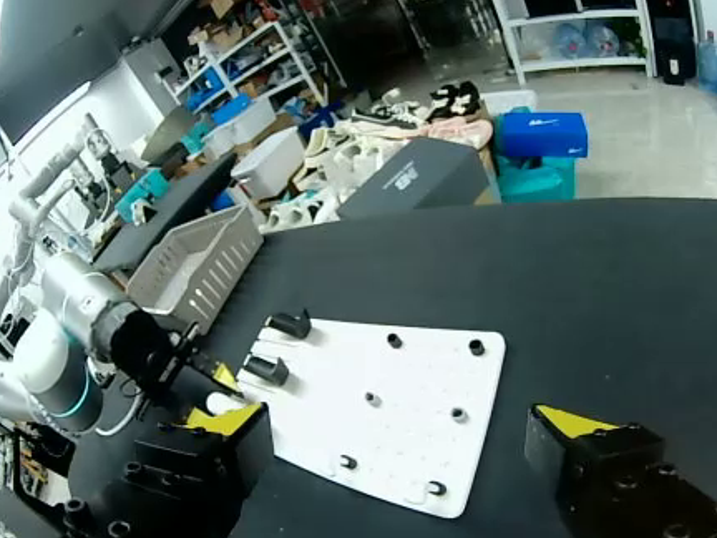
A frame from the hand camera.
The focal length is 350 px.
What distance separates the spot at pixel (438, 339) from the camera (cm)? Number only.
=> 30.4
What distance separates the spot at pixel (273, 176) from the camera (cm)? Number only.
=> 178.2
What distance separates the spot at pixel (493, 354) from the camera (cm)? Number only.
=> 26.6
